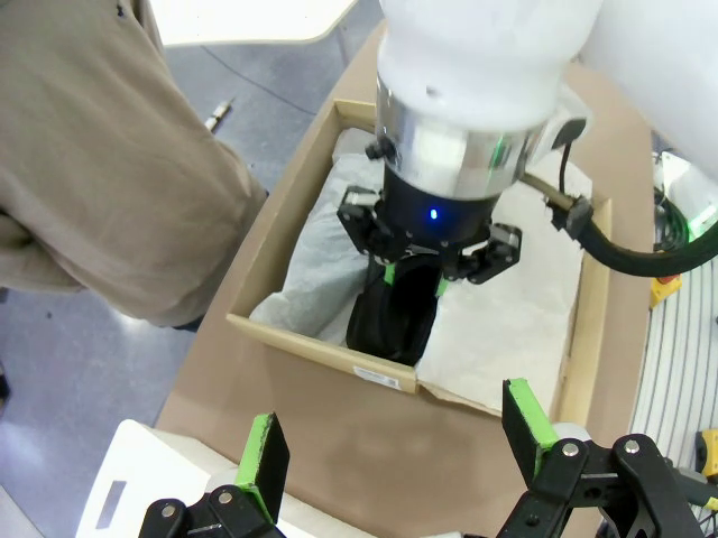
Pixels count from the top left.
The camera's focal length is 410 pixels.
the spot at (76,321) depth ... 65.8 inches.
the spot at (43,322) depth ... 67.1 inches.
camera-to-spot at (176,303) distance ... 26.8 inches.
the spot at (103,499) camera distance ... 13.9 inches.
